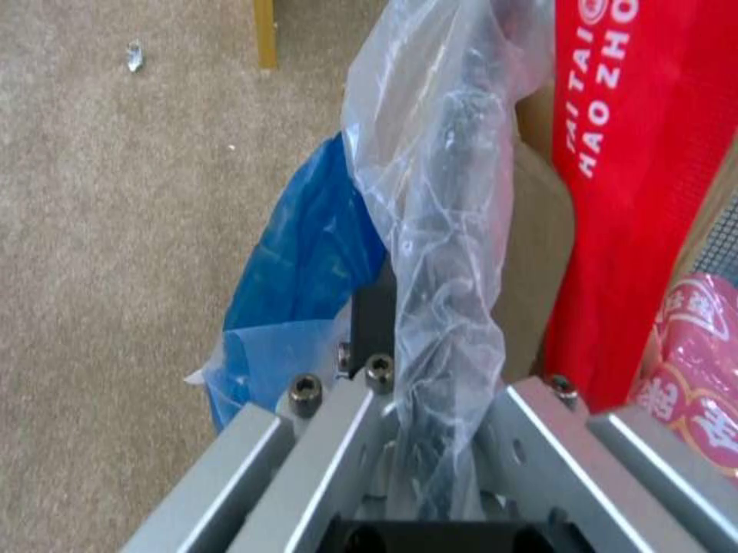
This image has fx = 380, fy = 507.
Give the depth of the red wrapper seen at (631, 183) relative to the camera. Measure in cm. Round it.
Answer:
About 8 centimetres.
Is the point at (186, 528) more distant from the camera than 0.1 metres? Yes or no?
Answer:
No.
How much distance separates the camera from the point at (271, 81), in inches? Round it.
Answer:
About 21 inches.
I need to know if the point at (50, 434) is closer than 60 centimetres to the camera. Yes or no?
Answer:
Yes.
